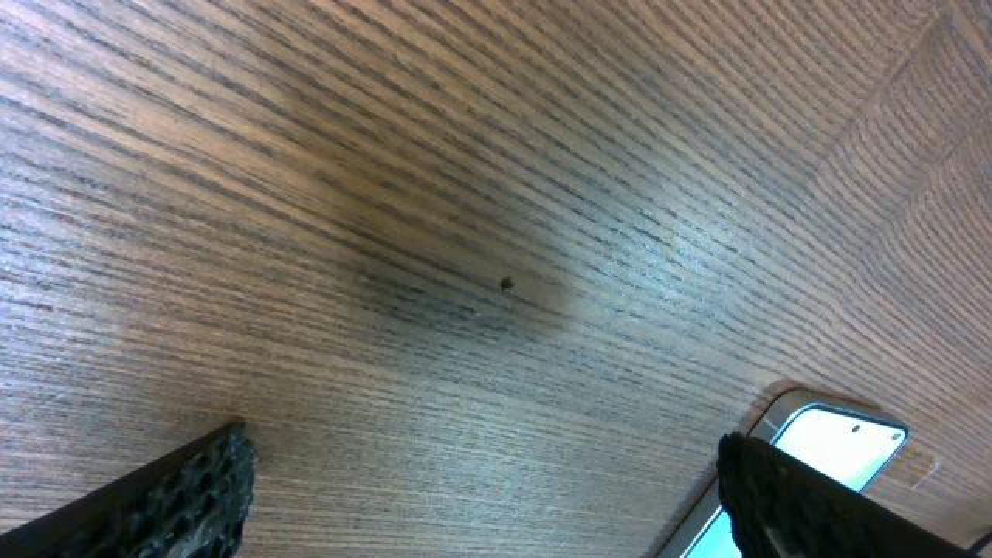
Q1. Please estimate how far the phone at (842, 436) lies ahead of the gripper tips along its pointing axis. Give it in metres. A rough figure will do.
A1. 0.05 m more.

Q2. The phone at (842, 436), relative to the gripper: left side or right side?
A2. Right for the phone at (842, 436).

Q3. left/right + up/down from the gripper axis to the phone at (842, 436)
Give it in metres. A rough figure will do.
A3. Shift 0.11 m to the right and 0.05 m down.

